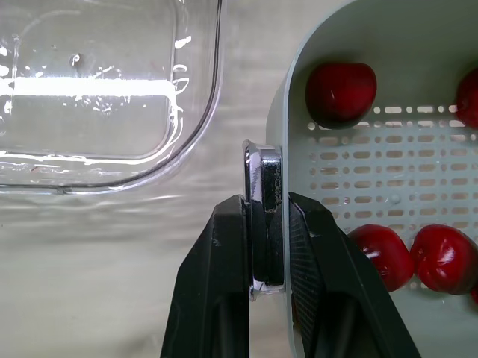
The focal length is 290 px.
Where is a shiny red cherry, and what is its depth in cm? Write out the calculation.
Position in the image: (377, 242)
Endpoints: (365, 225), (406, 282)
Apparent span = sqrt((406 - 365)^2 + (282 - 225)^2) = 70 px
True span: about 2.9 cm
Distance from the camera = focal length * true span / apparent span = 290 * 2.9 / 70 = 12.0 cm
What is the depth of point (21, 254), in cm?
14.5
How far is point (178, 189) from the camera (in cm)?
15.9
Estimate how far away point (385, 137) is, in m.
0.147
